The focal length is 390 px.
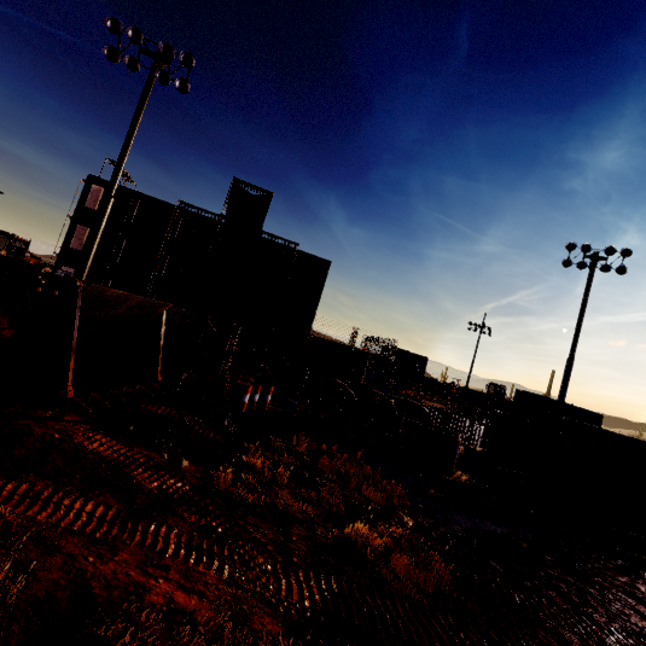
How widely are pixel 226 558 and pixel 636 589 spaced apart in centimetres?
825

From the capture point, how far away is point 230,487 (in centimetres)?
701

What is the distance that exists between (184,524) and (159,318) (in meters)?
6.71

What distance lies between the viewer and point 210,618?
397cm

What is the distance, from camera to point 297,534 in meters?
6.25

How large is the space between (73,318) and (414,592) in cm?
743

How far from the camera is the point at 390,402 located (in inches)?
609

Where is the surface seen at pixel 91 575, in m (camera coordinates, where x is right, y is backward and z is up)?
(-2.32, -4.14, -2.55)

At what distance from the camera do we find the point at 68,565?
421cm

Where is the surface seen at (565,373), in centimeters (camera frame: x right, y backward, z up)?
(1214, -1852, -251)

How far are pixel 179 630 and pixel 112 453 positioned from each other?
3936 millimetres

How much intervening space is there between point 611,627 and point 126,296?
10.9 metres

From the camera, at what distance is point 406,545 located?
6807 millimetres

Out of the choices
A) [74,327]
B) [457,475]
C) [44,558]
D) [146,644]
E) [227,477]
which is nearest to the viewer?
[146,644]

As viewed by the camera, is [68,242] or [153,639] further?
[68,242]

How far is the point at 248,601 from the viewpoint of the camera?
4.45 metres

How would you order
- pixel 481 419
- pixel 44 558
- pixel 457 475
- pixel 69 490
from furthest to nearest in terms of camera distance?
pixel 481 419, pixel 457 475, pixel 69 490, pixel 44 558

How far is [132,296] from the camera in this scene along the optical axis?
9134 mm

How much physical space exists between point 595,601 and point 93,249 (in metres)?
16.3

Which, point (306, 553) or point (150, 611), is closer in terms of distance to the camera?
point (150, 611)

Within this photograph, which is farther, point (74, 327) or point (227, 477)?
point (74, 327)

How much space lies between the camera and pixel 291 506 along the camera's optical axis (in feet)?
23.2

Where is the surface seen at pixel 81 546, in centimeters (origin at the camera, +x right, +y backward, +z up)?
(-272, -466, -253)
